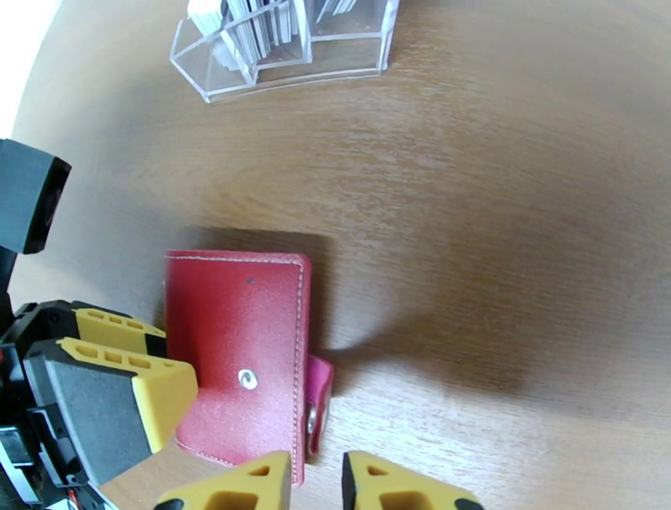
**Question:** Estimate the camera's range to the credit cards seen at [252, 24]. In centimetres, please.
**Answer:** 9.9 centimetres.

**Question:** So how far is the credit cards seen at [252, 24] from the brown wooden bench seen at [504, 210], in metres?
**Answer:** Around 0.114 metres, point to point.

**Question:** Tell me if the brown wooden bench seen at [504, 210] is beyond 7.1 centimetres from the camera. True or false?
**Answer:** True.

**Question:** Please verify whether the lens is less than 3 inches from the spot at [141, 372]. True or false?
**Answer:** False.

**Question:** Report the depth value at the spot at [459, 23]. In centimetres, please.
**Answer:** The depth is 11.4 centimetres.

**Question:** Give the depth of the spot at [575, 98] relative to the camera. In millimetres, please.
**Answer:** Somewhere near 100 millimetres.

